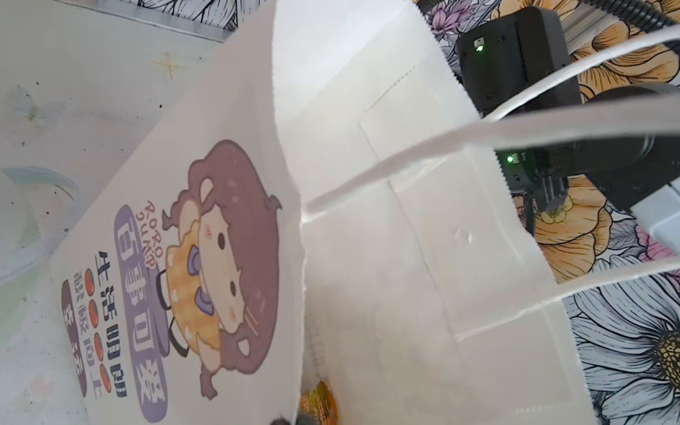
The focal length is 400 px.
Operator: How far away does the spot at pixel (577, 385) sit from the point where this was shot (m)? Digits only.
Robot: 0.201
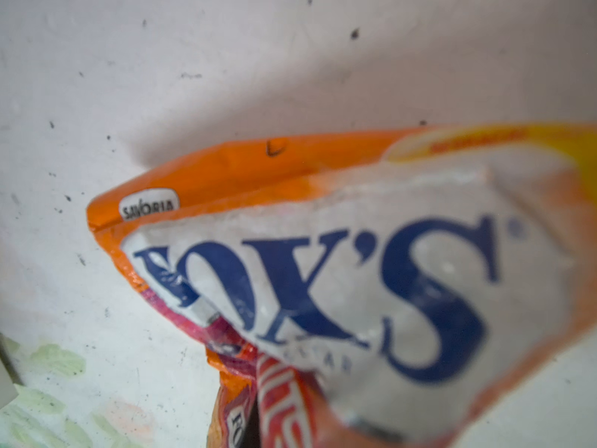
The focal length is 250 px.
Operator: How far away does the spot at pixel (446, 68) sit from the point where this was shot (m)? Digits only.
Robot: 0.069
